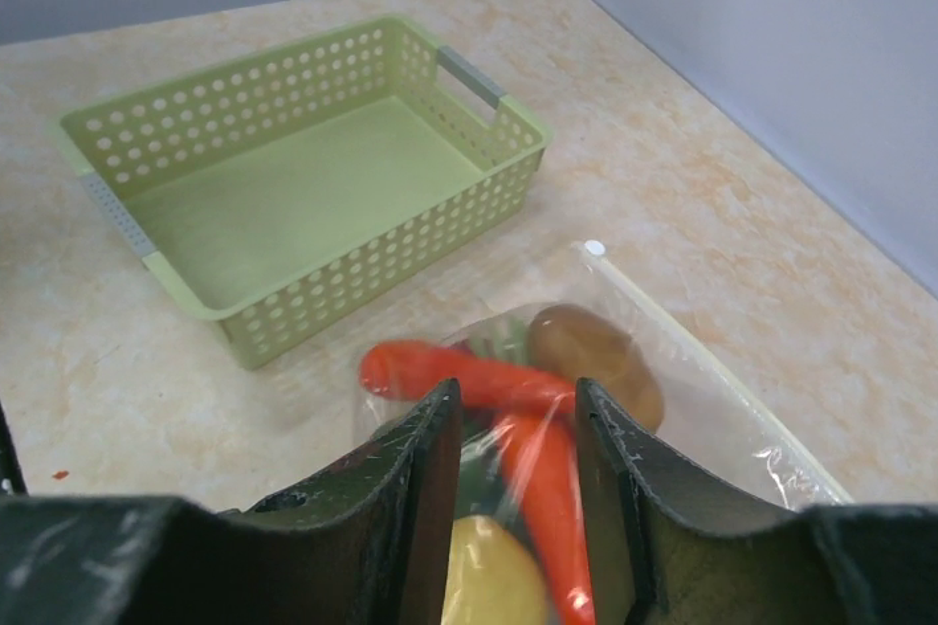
the pale green basket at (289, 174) left/right from fingers (meters; positive means right) = -0.21
required lateral move for the food at (497, 585) = left
the food at (497, 585) distance to camera (meters) = 0.28
the red pepper at (535, 440) from gripper fingertips (meters) = 0.15
